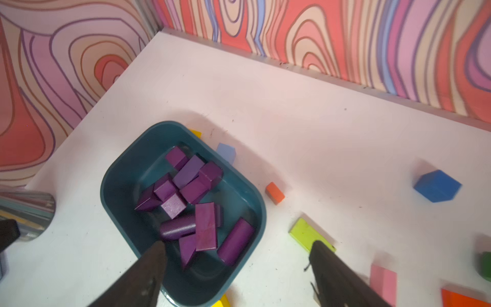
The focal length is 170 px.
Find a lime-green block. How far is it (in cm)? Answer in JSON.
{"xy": [304, 233], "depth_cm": 25.9}
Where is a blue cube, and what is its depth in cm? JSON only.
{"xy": [225, 150], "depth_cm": 30.8}
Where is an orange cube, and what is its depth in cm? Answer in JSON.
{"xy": [273, 192], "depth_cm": 27.2}
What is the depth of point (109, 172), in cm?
27.7
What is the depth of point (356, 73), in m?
0.374
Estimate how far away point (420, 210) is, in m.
0.267
